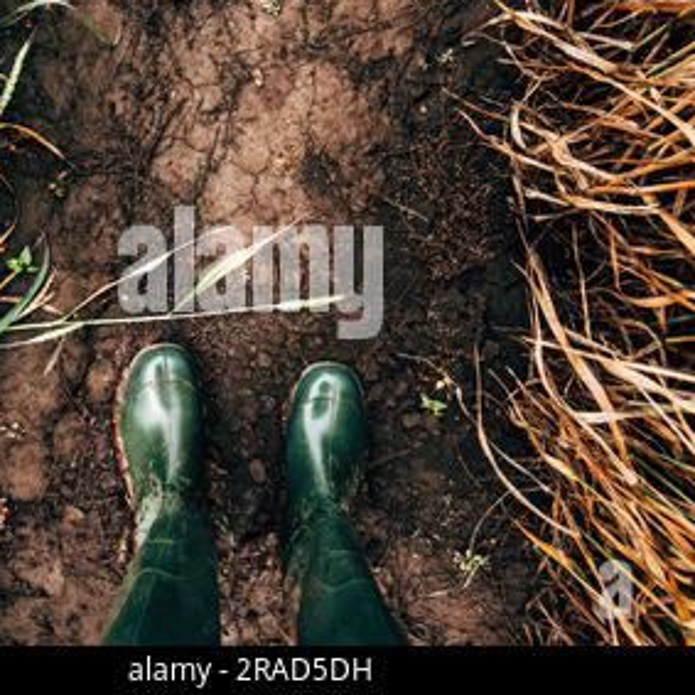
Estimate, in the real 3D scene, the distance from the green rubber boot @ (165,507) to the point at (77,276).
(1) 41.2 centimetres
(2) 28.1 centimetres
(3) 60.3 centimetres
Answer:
(2) 28.1 centimetres
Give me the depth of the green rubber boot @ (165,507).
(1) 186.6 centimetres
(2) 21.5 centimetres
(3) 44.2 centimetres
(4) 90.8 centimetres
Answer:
(4) 90.8 centimetres
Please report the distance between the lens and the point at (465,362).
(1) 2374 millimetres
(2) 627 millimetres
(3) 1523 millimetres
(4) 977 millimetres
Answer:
(4) 977 millimetres
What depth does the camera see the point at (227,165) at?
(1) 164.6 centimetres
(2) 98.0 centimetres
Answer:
(2) 98.0 centimetres
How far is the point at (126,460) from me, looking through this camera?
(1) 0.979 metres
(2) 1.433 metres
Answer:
(1) 0.979 metres
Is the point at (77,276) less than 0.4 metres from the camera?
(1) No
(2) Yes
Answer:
(1) No
